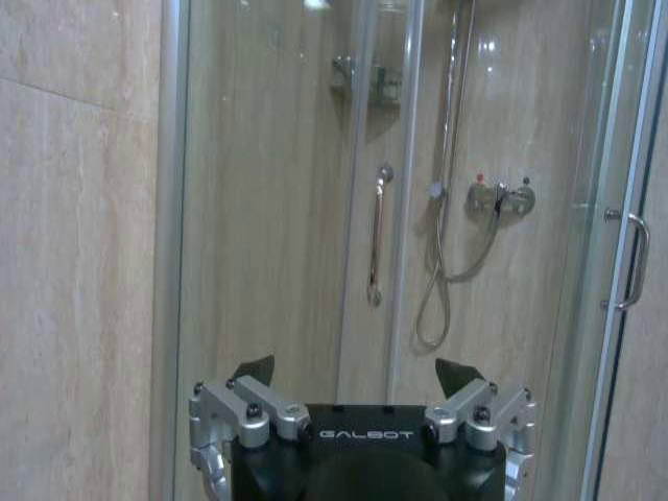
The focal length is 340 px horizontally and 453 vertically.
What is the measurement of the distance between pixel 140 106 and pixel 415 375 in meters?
1.13

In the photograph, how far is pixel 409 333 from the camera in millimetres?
1337

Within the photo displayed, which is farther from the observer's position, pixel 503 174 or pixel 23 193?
pixel 503 174

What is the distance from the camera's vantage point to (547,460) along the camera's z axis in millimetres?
1119

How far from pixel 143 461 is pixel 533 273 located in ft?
3.93

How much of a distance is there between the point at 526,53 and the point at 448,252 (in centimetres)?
55.0

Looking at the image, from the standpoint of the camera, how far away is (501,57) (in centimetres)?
114.6

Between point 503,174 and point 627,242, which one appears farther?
point 503,174

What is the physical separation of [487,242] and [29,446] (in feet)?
4.12

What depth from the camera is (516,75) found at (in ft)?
3.72

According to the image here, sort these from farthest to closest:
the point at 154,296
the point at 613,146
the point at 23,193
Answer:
1. the point at 613,146
2. the point at 154,296
3. the point at 23,193

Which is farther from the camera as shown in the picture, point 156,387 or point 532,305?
point 532,305

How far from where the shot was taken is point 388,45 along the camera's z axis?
57.3cm

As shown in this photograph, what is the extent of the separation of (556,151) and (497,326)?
0.48 m

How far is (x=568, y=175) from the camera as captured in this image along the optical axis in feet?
3.56

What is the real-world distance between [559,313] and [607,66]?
57.2 cm

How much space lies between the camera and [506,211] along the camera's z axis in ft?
3.87

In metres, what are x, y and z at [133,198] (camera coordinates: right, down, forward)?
(-0.393, -0.077, 0.645)

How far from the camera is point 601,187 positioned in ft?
3.33

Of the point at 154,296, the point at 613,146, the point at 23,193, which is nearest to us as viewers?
the point at 23,193

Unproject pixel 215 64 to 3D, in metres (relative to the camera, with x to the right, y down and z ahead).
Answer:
(-0.264, -0.300, 0.721)

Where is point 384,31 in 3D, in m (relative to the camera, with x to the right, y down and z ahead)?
(0.074, -0.277, 0.570)

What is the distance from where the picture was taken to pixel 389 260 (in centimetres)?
61.4
